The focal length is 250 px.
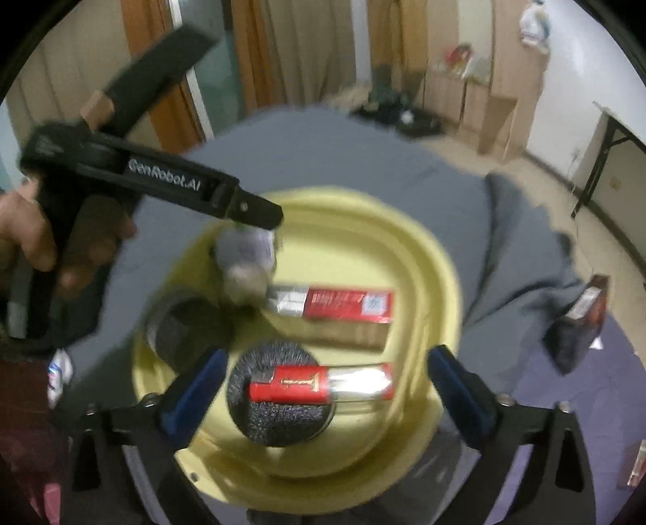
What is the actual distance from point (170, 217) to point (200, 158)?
23.9cm

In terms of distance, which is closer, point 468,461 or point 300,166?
point 468,461

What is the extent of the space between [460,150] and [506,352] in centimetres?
165.8

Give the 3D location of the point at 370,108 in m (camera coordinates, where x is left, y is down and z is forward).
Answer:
(-0.313, -1.138, 1.496)

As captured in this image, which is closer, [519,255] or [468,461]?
[468,461]

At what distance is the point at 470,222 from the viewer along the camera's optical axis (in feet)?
1.060

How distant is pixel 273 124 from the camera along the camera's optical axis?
24.03 inches

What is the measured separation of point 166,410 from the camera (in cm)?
6.1

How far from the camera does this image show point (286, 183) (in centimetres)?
43.1

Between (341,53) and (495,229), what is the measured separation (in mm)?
1895

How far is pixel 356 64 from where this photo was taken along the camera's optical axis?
4.882ft

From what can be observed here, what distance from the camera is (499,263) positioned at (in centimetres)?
25.1

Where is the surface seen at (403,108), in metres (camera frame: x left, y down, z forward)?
(-0.550, -1.142, 1.453)

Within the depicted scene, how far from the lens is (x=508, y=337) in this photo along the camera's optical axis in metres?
0.234

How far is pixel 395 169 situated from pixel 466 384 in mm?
428

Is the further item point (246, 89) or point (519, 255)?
point (246, 89)

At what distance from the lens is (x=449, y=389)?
85 mm
